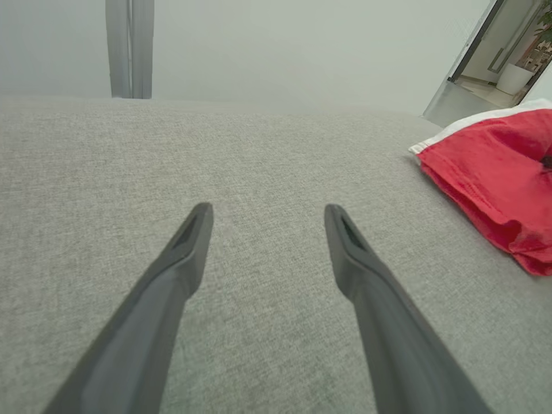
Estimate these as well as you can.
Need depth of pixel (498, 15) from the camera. 2957 mm or so.
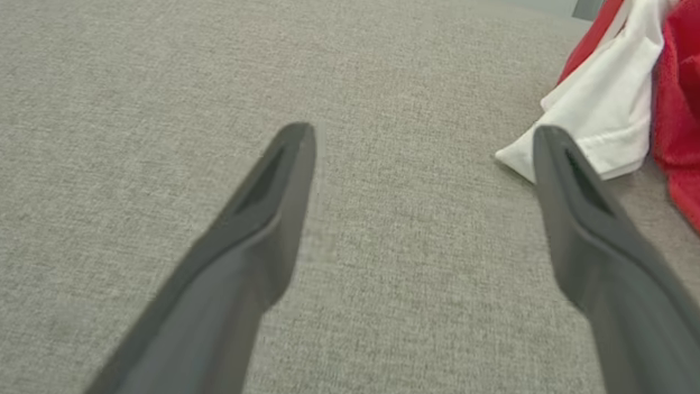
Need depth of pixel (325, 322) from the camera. 201 mm or so.
